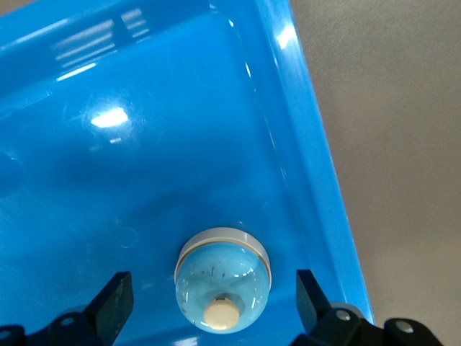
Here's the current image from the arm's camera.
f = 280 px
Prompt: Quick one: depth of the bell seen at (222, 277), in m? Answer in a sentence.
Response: The camera is separated from the bell seen at (222, 277) by 0.157m.

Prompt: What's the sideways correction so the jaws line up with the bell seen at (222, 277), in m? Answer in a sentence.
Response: The left/right displacement of the bell seen at (222, 277) relative to the tool tip is 0.005m right.

